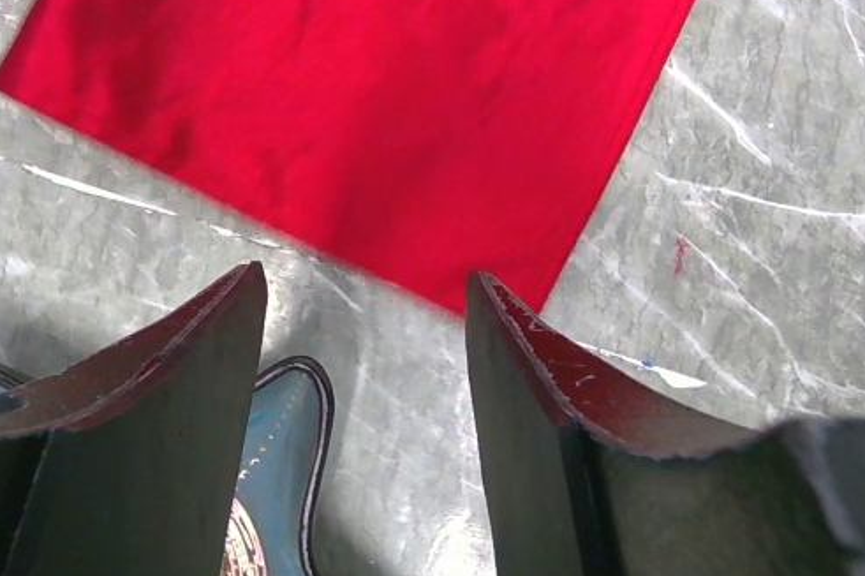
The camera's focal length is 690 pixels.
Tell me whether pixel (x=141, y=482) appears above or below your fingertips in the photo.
below
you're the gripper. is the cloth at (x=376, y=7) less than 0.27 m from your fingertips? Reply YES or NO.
YES
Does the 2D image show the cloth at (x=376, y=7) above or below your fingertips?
above
